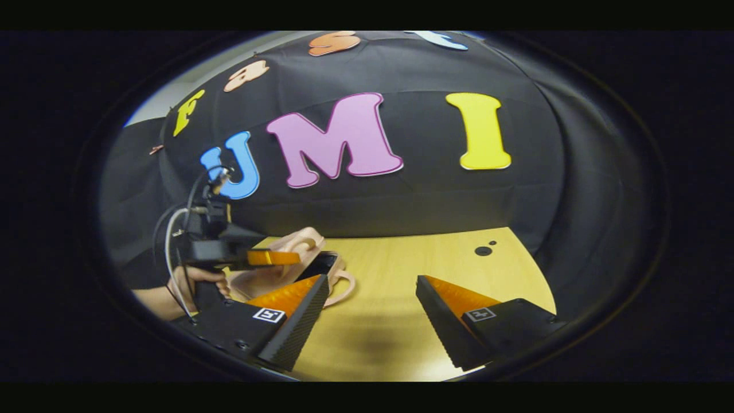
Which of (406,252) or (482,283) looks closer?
(482,283)

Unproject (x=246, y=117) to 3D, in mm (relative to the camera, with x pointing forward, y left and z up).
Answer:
(364, 430, 412)

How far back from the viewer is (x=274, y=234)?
72.2 cm

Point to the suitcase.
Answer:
[287,269]

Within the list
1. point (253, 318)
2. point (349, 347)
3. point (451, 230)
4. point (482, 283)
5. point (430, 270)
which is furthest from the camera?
point (451, 230)

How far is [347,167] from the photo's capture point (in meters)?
0.46

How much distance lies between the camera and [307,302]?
9.4 centimetres

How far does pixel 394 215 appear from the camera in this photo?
1.823 feet

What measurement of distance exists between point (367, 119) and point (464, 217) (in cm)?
45.0

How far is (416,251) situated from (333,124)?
49.1cm

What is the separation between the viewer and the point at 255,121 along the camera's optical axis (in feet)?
1.24

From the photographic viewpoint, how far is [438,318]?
86 mm

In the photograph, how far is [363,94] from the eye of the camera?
0.32 m

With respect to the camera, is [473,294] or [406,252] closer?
[473,294]

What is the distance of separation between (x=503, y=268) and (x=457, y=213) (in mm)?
258

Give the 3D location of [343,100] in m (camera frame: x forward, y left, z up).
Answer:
(0.335, 0.063, 0.351)

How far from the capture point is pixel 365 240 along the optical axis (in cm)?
65.9

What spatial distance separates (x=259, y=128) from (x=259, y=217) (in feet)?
1.44
